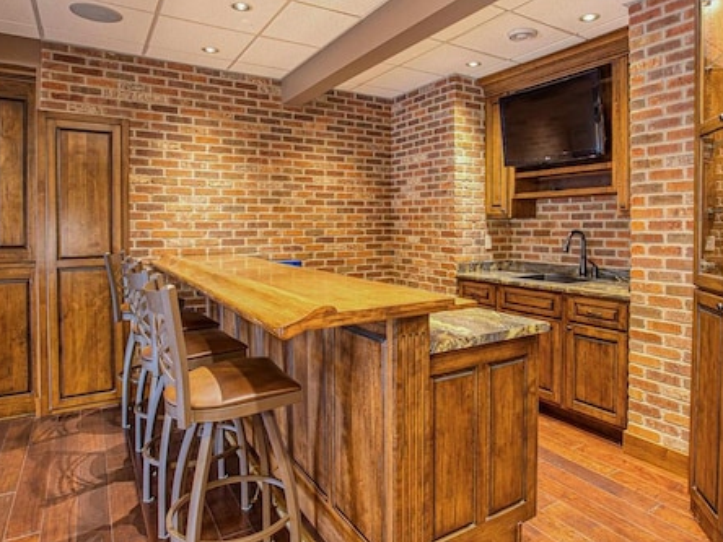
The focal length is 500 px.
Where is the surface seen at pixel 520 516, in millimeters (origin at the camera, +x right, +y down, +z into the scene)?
(637, 974, 1981)

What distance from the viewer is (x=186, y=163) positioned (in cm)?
408

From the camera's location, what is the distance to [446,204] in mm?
4235

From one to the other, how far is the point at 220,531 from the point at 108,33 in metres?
3.08

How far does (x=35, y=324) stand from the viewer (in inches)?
150

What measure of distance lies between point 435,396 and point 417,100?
3.48 meters

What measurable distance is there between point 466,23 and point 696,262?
77.6 inches

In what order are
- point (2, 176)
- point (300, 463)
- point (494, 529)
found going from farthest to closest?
point (2, 176), point (300, 463), point (494, 529)

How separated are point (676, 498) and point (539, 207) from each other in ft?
7.93

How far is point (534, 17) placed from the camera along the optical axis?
2842 mm

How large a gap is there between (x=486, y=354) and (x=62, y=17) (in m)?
3.21

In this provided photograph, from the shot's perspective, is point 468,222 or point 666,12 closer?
point 666,12

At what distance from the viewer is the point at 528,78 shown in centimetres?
373

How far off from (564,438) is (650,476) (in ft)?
1.90

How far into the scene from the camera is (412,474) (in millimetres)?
1656

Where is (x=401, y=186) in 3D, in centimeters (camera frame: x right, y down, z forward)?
(41, -84, 489)

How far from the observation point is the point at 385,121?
4.93 metres

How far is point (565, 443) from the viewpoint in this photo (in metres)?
3.02

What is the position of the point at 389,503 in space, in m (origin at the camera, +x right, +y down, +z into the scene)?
(0.10, 0.75, 1.66)

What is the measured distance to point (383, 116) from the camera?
4909mm

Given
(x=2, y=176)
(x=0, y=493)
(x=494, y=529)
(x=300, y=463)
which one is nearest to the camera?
(x=494, y=529)

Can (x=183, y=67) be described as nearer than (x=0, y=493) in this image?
No

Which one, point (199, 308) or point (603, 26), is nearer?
point (603, 26)
